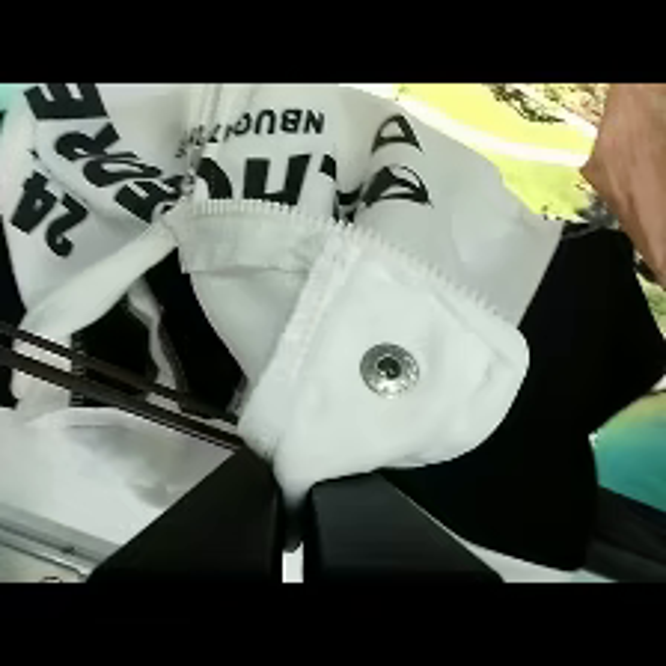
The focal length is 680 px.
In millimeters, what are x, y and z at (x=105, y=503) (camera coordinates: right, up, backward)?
(-135, -98, -500)

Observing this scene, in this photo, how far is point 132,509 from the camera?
0.499 metres

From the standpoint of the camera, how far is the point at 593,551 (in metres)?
0.496

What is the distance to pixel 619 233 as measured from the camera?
43.9 cm

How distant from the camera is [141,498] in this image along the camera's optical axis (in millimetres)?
496

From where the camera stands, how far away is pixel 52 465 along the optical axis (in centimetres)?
49.9

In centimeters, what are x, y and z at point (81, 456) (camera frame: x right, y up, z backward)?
(-15.1, -6.3, -49.6)

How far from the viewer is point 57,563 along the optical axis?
511 mm

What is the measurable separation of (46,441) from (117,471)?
5.7 centimetres

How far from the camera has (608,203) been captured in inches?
16.94

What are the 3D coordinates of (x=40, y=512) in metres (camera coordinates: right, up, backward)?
(-0.185, -0.106, -0.506)

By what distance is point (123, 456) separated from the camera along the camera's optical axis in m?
0.492

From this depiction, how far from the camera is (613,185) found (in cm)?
42.2
